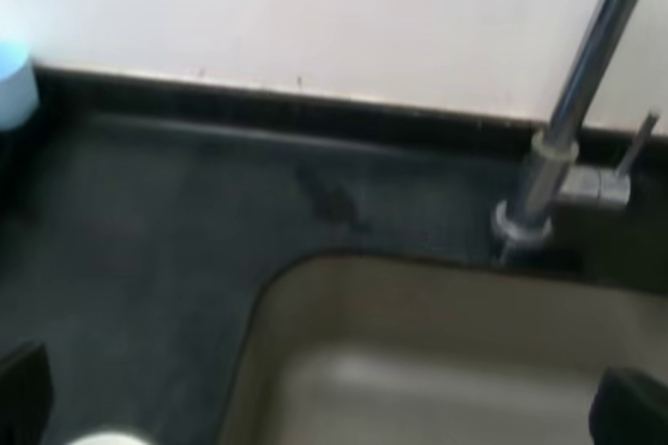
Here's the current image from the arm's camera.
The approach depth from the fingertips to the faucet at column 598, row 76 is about 0.315m.
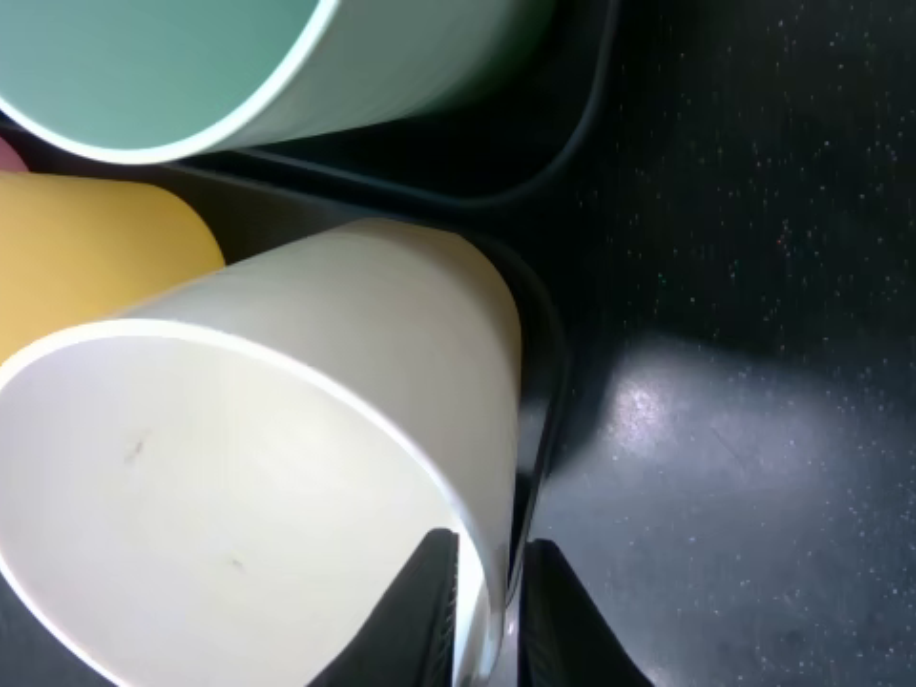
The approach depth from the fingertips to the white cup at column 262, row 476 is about 0.032m.
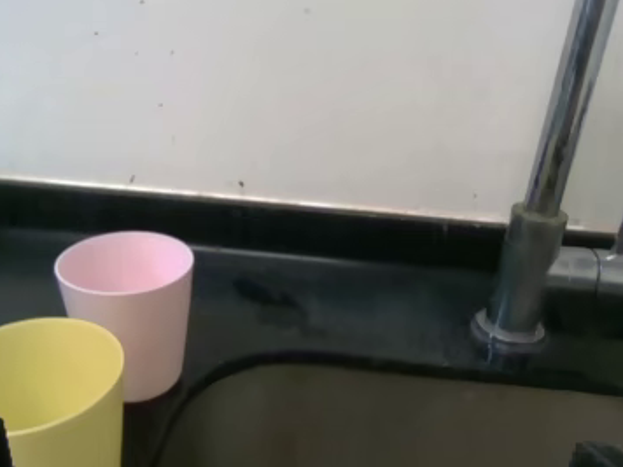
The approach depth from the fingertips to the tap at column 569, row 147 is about 0.283m.
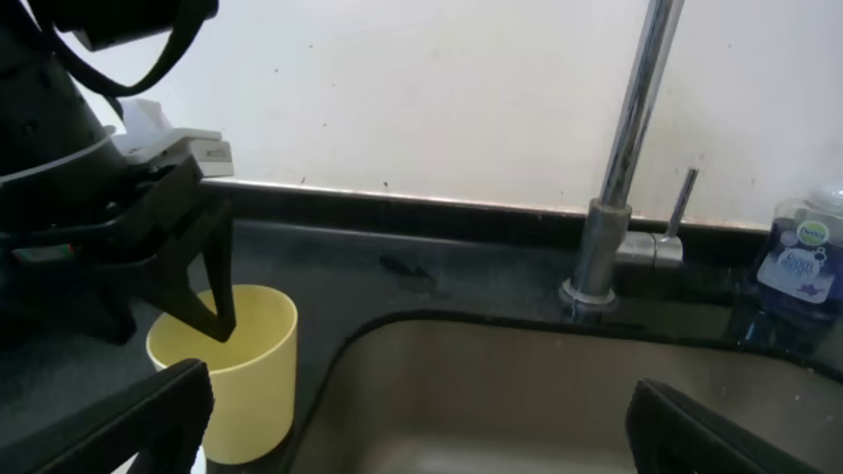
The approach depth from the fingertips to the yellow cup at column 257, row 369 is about 0.095m.
